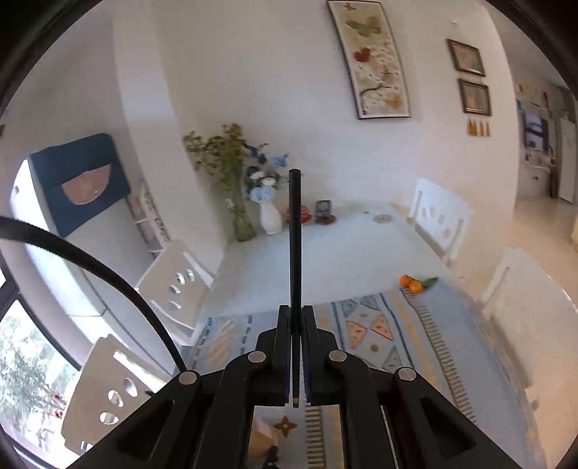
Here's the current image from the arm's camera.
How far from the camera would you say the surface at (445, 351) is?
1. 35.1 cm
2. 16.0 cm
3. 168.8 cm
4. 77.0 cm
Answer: 1. 35.1 cm
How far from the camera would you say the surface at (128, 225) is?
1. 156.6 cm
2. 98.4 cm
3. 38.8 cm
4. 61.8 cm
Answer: 2. 98.4 cm
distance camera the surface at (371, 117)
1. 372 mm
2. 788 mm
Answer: 2. 788 mm
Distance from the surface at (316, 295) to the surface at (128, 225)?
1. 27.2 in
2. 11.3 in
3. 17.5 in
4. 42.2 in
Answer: 4. 42.2 in
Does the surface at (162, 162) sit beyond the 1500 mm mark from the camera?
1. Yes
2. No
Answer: 2. No
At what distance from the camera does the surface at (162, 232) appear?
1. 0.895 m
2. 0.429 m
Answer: 1. 0.895 m
